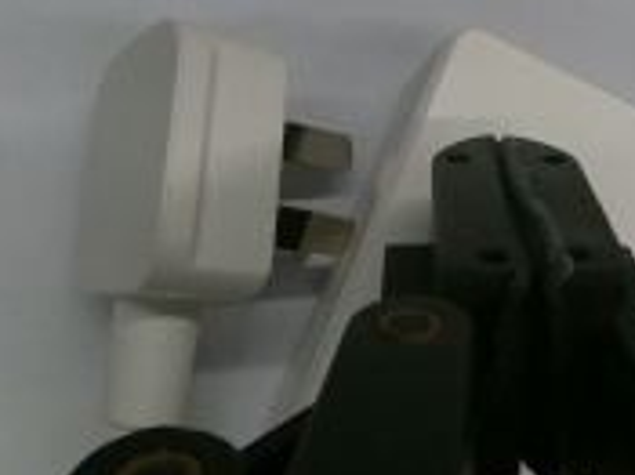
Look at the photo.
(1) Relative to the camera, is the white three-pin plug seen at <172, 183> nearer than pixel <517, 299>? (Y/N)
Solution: N
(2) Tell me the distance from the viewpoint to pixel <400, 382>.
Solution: 6.6 cm
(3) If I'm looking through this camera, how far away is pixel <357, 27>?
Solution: 13.9 cm
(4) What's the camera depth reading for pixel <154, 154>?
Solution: 10.1 cm
